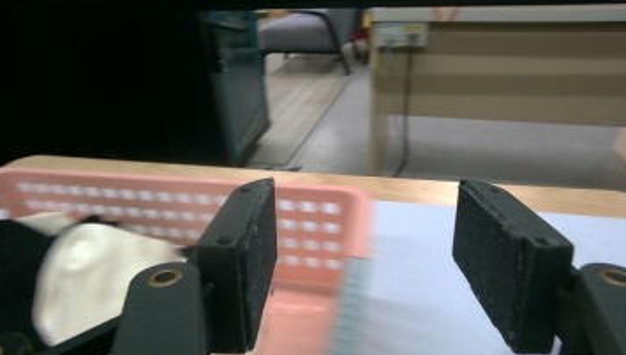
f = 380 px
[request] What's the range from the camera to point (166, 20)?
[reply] 1279 millimetres.
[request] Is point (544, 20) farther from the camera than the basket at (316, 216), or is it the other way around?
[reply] Point (544, 20).
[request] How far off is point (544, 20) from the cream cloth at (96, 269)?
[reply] 1400 millimetres.
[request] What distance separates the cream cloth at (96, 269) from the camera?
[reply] 229 millimetres.
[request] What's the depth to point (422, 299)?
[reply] 265 millimetres.
